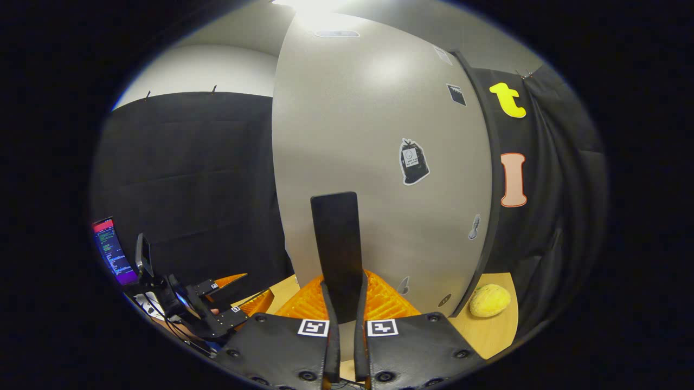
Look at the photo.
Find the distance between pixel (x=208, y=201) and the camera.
729mm

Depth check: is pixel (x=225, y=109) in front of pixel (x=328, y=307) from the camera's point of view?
no

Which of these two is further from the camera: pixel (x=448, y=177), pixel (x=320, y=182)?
pixel (x=448, y=177)

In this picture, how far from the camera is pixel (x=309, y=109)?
135mm

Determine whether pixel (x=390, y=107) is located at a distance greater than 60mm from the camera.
yes

